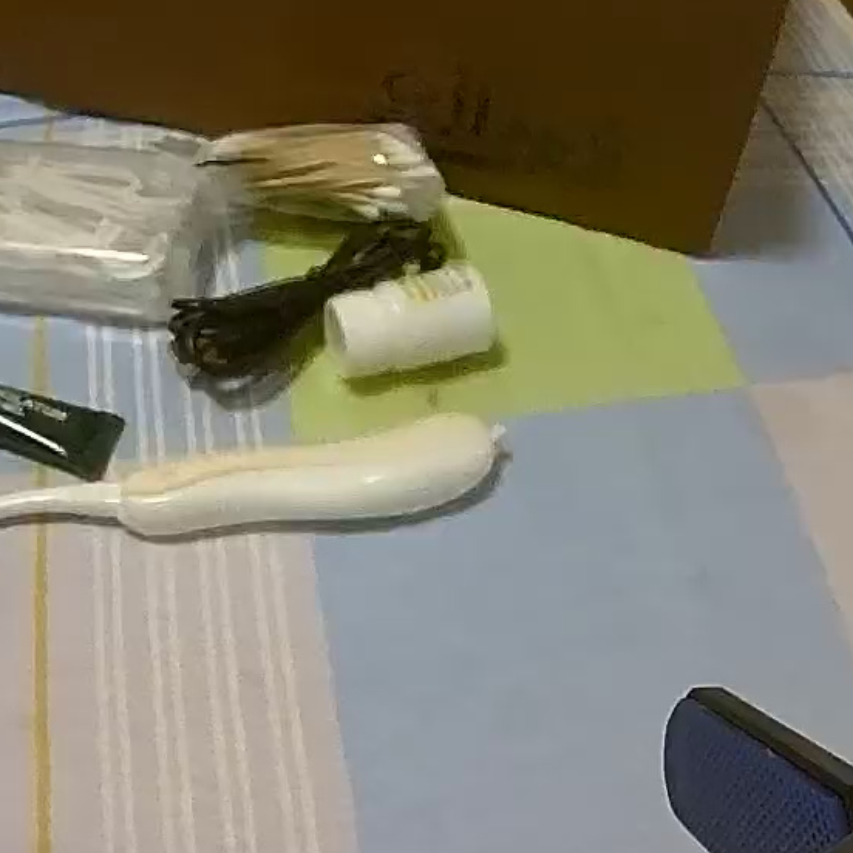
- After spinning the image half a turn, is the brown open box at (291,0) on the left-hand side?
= no
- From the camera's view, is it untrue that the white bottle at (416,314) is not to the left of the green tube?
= no
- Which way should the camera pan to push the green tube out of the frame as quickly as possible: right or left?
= right
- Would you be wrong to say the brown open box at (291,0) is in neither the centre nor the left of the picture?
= yes
